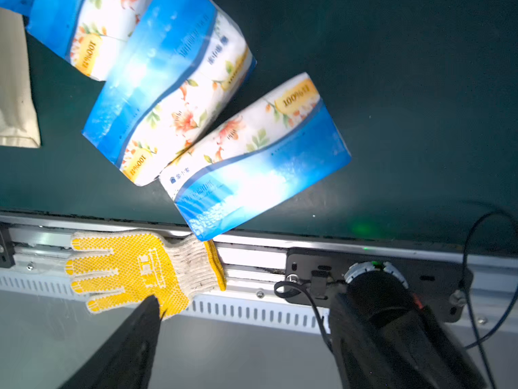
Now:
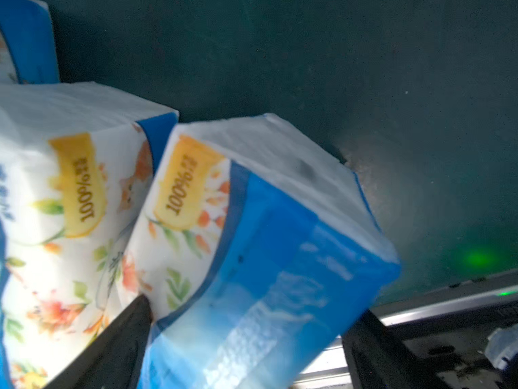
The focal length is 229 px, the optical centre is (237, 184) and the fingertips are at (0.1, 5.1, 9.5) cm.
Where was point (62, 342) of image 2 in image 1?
[177, 138]
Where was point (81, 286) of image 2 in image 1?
[204, 115]
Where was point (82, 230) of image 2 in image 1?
[225, 87]
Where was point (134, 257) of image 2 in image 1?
[243, 118]
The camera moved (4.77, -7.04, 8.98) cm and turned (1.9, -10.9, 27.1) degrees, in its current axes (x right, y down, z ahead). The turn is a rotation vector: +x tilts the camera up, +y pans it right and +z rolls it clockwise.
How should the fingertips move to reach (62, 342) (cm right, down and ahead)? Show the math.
Match in image 1: (177, 138)
Lens distortion: small, but non-square pixels can throw off triangulation
Estimated depth ≈ 9.0 cm
Right of the camera ≈ -6.9 cm
Down from the camera ≈ 5.8 cm
From the fingertips = (right, down, depth) − fingertips = (-6.9, 5.8, 9.0) − (0.1, 5.1, 9.5) = (-7.0, 0.7, -0.5) cm
Between the fingers? no
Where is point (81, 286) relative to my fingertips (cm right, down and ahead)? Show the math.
Match in image 1: (204, 115)
Lens distortion: small, but non-square pixels can throw off triangulation
Estimated depth ≈ 8.4 cm
Right of the camera ≈ -5.8 cm
Down from the camera ≈ 3.5 cm
From the fingertips = (right, down, depth) − fingertips = (-5.8, 3.5, 8.4) − (0.1, 5.1, 9.5) = (-5.9, -1.6, -1.1) cm
Between the fingers? no
